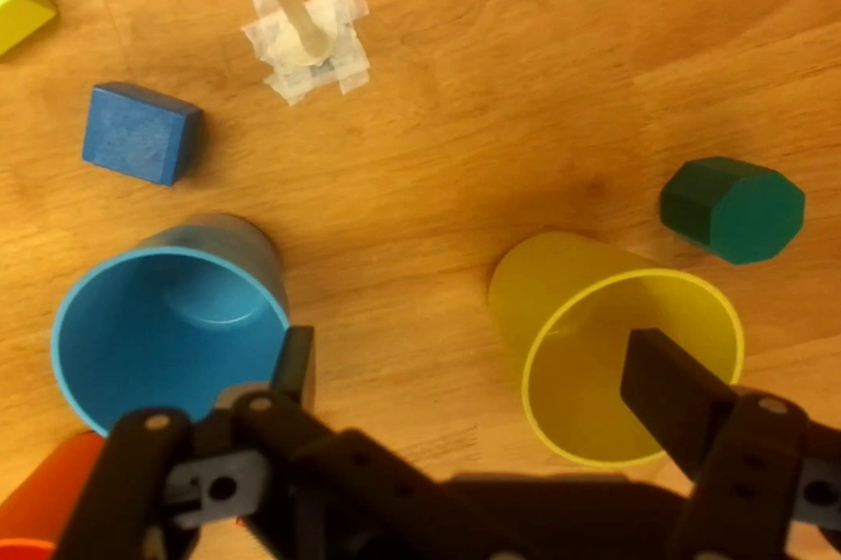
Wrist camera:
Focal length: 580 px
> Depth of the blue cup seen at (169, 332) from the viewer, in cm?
Roughly 25.5 centimetres.
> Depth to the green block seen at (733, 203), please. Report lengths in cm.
Looks like 23.1 centimetres.
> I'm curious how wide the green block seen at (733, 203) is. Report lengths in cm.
It measures about 3.7 centimetres.
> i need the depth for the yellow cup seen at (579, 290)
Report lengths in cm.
The yellow cup seen at (579, 290) sits about 19.2 centimetres away.
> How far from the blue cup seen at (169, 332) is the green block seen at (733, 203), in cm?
Looks like 24.0 centimetres.
